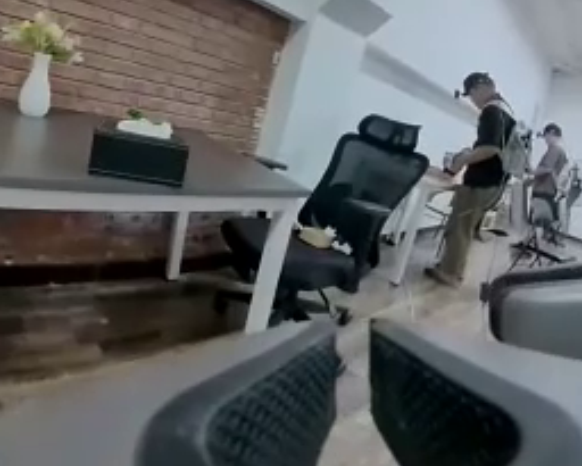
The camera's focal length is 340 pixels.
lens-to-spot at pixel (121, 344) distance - 1.3 meters
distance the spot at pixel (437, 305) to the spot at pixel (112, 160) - 2.1 meters
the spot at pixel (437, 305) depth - 2.1 meters
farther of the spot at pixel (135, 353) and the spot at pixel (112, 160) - The spot at pixel (135, 353)
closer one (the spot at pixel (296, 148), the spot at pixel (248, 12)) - The spot at pixel (248, 12)
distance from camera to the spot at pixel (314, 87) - 1.6 meters
